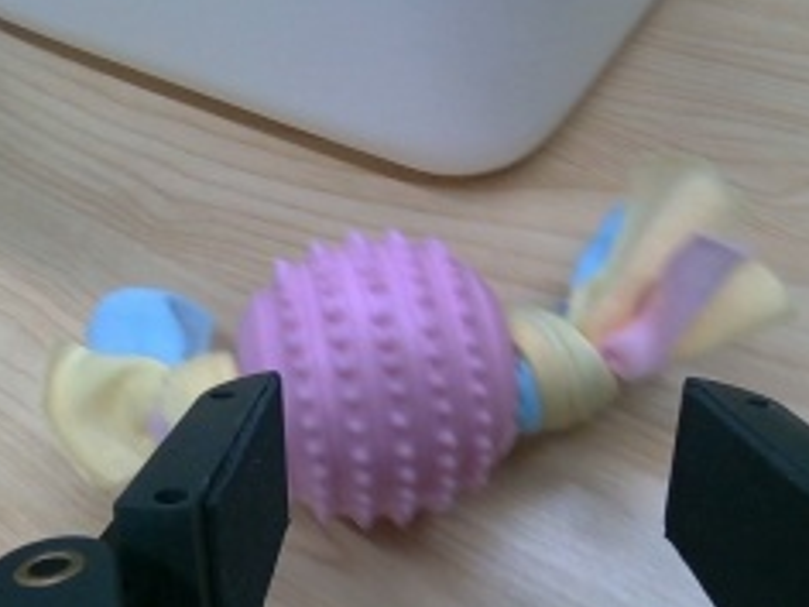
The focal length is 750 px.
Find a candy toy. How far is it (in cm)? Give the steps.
Position in the image: (426, 375)
Edge pixels: (71, 454), (777, 280)
Size in the image = √((777 - 71)² + (454 - 280)²) = 727 px
Physical size ≈ 14.3 cm
Depth = focal length × physical size / size in the image = 750 × 14.3 / 727 = 14.8 cm
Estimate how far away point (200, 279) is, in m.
0.205
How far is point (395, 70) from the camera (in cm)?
18.4
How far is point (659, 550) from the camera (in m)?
0.158
